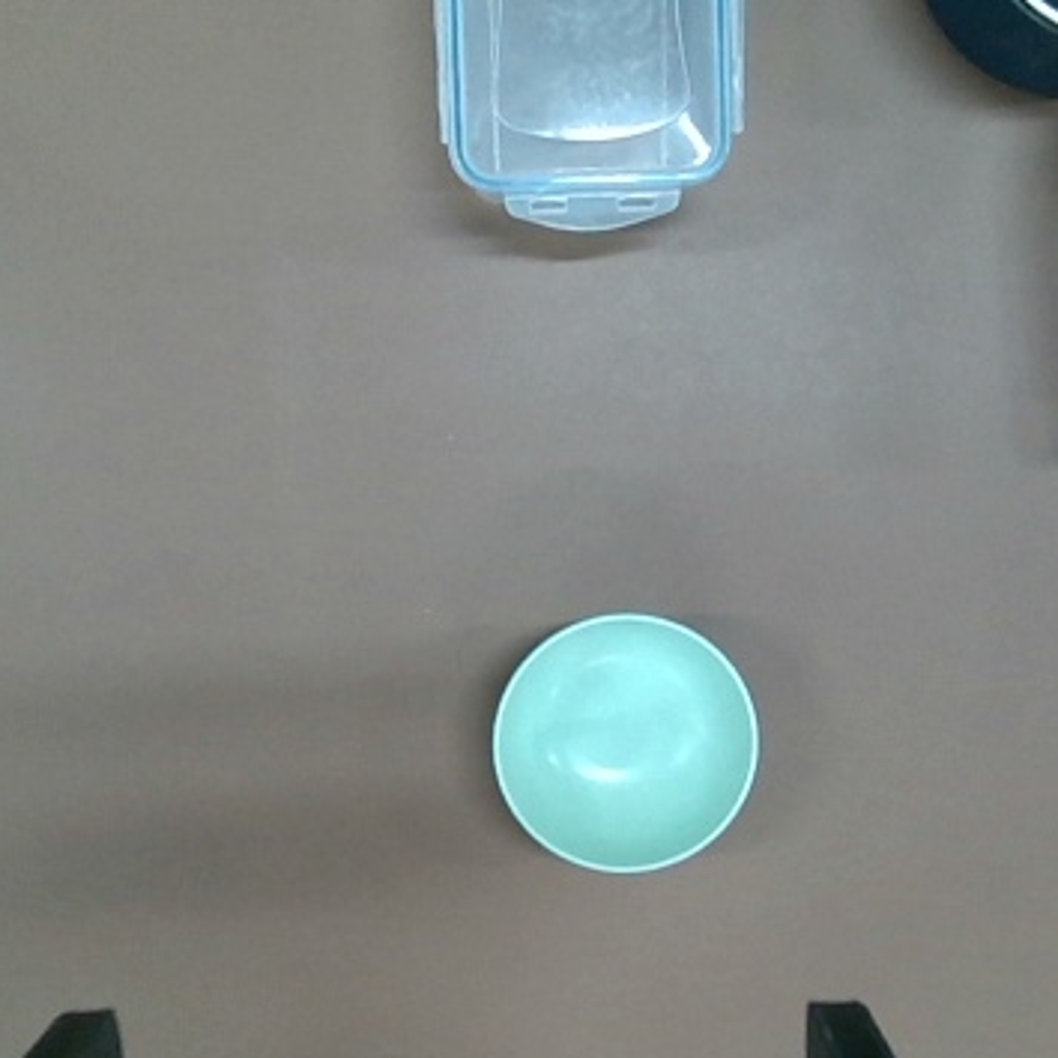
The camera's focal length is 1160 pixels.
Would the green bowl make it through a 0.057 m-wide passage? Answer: No
